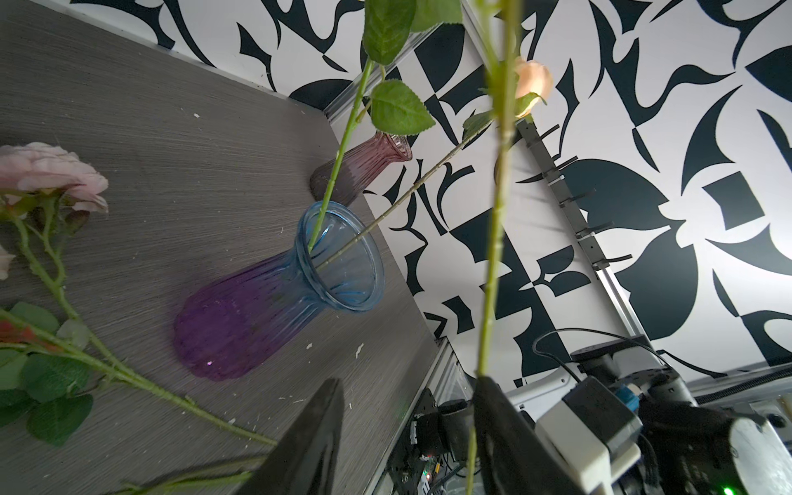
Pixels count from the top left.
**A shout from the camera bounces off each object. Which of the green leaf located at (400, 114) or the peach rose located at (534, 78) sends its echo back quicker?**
the green leaf

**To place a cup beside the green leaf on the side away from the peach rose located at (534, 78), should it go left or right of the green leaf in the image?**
left

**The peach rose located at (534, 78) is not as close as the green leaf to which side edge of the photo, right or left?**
left

